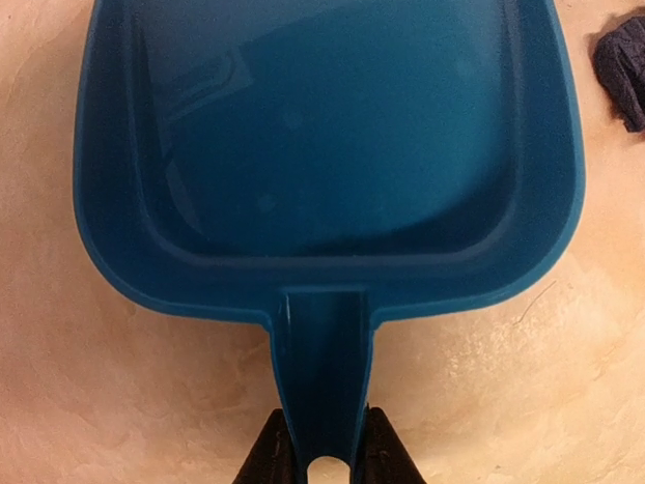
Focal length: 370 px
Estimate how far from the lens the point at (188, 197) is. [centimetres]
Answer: 9.5 centimetres, roughly.
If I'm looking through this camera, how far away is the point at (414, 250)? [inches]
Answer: It's roughly 3.6 inches from the lens.
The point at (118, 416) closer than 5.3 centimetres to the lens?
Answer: No.
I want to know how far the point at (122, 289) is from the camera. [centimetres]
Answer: That's 6.9 centimetres.
